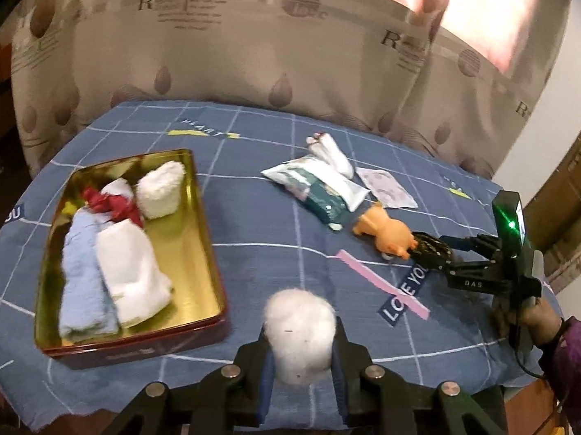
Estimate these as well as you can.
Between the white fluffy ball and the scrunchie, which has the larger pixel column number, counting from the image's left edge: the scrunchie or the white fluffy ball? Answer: the scrunchie
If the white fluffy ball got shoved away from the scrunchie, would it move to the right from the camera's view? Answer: no
